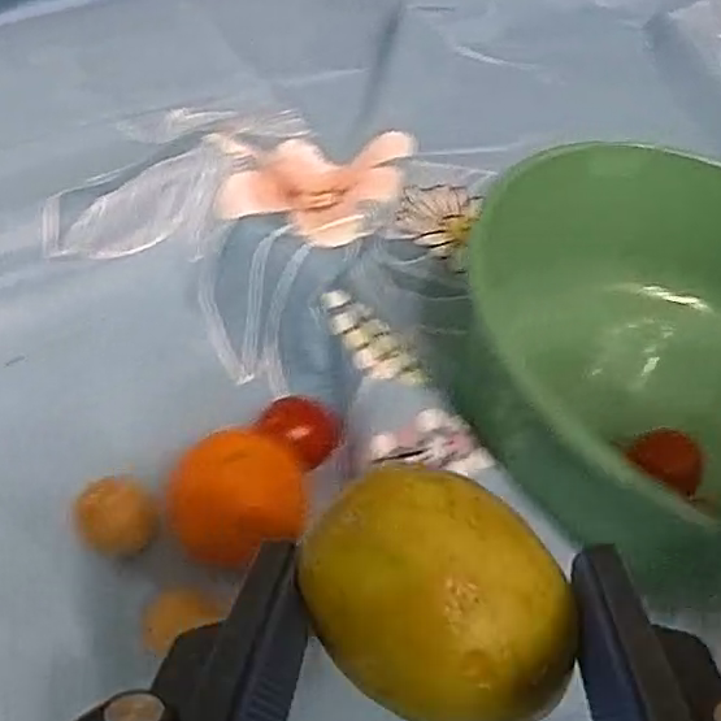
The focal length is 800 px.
### Which direction would be a mistaken instruction for sliding from the loose oranges over to the yellow mango in this image, right or left?
left

### Sliding the yellow mango toward the loose oranges? Push it left or right, as the camera sees it?
left

### If the gripper traveled in a straight line from the camera to each object, which trip would be longer, the yellow mango or the loose oranges?
the loose oranges

